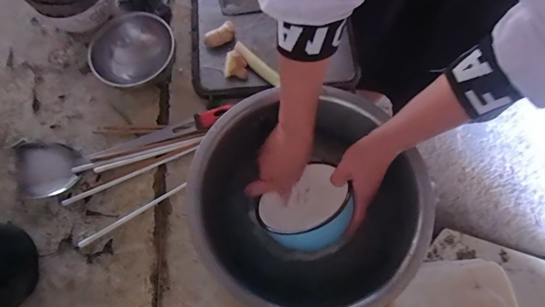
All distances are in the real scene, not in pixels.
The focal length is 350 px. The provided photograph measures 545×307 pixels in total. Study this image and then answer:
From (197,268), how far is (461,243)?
0.868 m

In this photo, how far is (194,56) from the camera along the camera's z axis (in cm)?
64.9

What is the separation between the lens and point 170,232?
548 millimetres

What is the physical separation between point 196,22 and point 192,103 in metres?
0.165

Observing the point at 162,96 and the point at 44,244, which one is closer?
the point at 44,244

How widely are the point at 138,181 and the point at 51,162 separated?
13.6 centimetres

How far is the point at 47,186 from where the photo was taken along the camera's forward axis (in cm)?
53.9

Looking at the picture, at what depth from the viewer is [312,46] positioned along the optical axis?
0.380 metres

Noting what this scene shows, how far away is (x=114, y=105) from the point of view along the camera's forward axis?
0.624 meters

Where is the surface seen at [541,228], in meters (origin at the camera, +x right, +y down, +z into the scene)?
(0.875, 0.243, 1.123)

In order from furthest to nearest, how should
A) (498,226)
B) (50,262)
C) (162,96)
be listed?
1. (498,226)
2. (162,96)
3. (50,262)

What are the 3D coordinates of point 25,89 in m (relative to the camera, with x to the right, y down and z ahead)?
(-0.452, -0.117, 0.633)

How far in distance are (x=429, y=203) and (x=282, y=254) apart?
0.224 m

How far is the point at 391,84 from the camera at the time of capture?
2.909 ft

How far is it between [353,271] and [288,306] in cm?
10.4

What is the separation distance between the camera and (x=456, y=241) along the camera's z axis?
1.053m

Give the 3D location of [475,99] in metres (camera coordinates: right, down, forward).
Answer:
(0.218, -0.058, 0.373)

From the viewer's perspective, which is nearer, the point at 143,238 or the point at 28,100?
the point at 143,238

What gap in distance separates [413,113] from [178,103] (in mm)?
401

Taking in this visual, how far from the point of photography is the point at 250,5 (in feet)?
2.209

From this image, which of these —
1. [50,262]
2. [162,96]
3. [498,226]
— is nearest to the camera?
[50,262]

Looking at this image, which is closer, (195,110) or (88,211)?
(88,211)

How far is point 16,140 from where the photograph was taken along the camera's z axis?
1.957 feet
